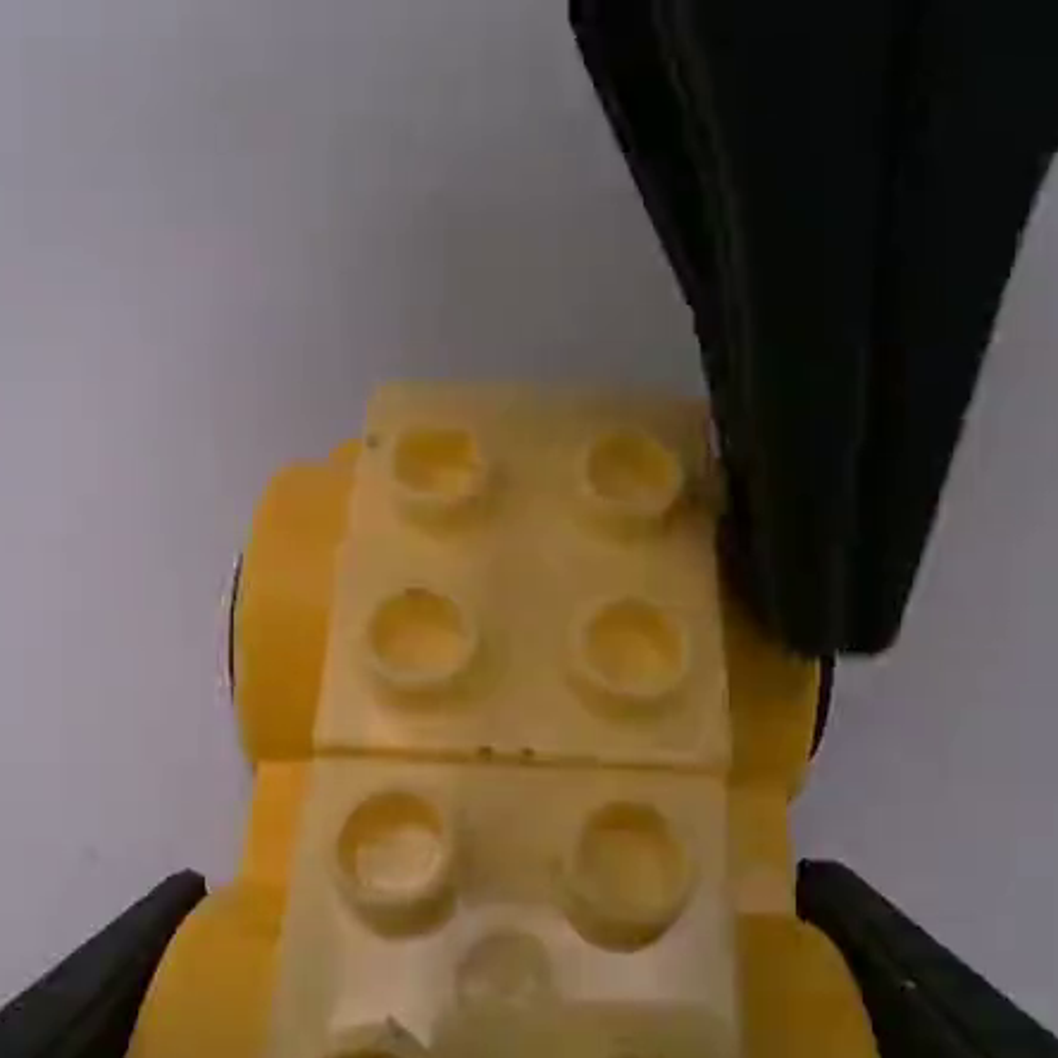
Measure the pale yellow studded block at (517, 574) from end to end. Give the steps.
True size ~ 3.1 cm
Endpoints: (337, 566), (718, 583)
Size in pixels = sqrt((718 - 337)**2 + (583 - 566)**2) = 381 px
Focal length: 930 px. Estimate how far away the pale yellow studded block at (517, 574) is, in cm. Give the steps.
Depth = focal length * true size / size in pixels = 930 * 3.1 / 381 = 7.6 cm
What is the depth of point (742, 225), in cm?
6.0
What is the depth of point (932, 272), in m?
0.061
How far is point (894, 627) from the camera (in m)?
0.075
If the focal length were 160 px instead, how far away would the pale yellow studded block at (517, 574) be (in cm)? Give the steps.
Depth = focal length * true size / size in pixels = 160 * 3.1 / 381 = 1.3 cm
